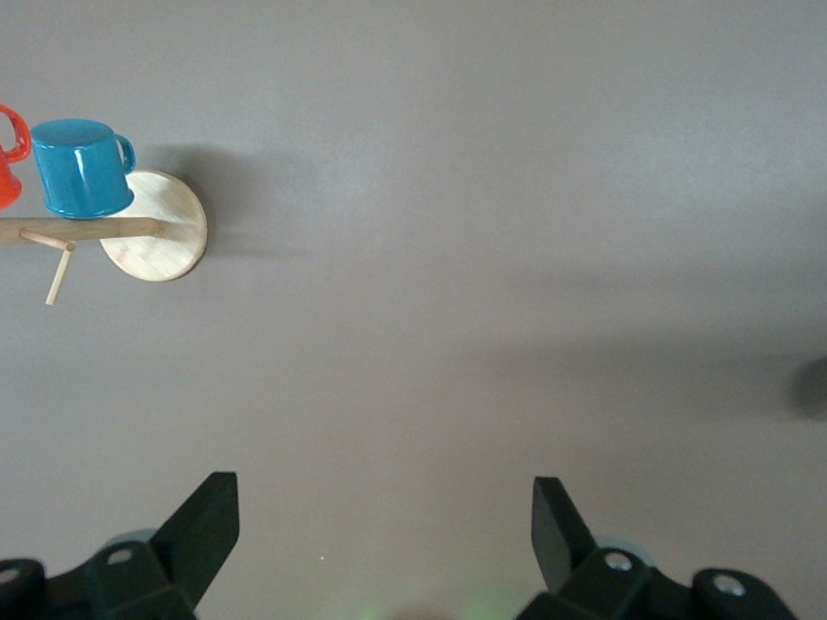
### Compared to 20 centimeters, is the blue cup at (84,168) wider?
no

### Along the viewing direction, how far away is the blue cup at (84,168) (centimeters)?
Close to 44.4 centimeters.

